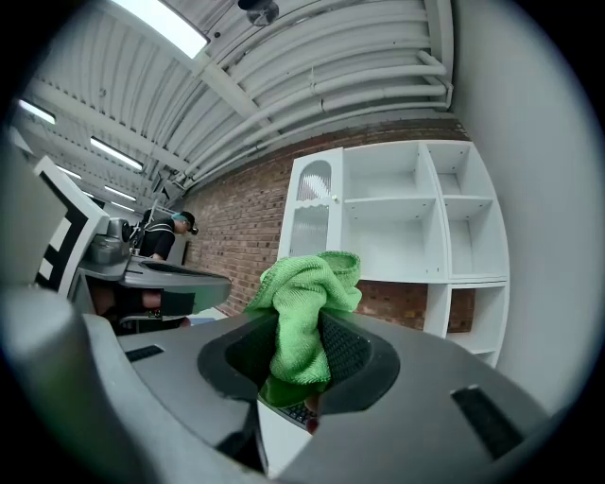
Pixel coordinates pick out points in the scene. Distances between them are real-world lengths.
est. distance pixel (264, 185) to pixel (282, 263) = 1463 mm
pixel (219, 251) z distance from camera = 1486 mm
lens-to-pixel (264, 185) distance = 1396 mm
